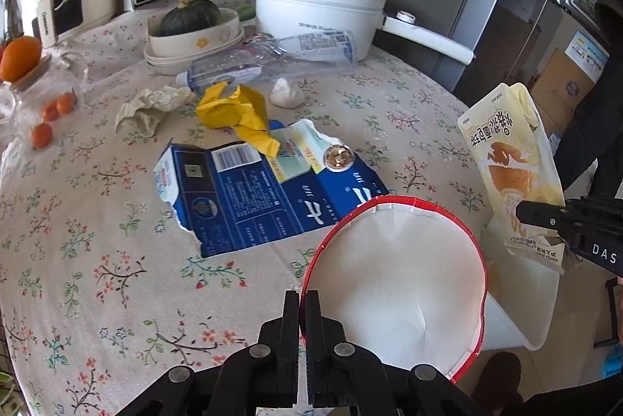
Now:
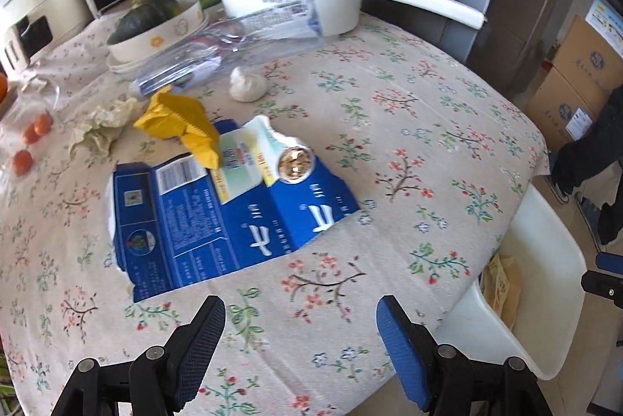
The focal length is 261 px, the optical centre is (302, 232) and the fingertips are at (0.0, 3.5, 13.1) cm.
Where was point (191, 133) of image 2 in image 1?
[244, 125]
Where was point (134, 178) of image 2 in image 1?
[191, 155]
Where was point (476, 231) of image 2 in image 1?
[468, 218]
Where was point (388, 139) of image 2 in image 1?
[401, 148]
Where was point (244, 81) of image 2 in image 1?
[289, 90]
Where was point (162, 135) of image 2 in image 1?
[214, 124]
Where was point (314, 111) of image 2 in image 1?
[343, 121]
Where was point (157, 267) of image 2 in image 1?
[221, 230]
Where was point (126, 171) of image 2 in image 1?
[183, 148]
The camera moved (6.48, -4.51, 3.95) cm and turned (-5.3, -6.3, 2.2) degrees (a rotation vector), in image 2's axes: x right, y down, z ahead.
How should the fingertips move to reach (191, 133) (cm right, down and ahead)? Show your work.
Match in image 1: (244, 125)
Lens distortion: too large to triangulate
Depth by eye ≈ 21.5 cm
Right of the camera ≈ -10.4 cm
Down from the camera ≈ -9.2 cm
From the fingertips = (right, down, depth) - fingertips = (-10.4, -9.2, 21.5) - (0.0, 3.5, 13.1) = (-10.4, -12.7, 8.4) cm
Is that point where the fingertips would close? no
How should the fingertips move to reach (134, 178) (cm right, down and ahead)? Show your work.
Match in image 1: (191, 155)
Lens distortion: too large to triangulate
Depth by eye ≈ 19.5 cm
Right of the camera ≈ -15.2 cm
Down from the camera ≈ -4.8 cm
From the fingertips = (right, down, depth) - fingertips = (-15.2, -4.8, 19.5) - (0.0, 3.5, 13.1) = (-15.2, -8.3, 6.4) cm
Is that point where the fingertips would close? no
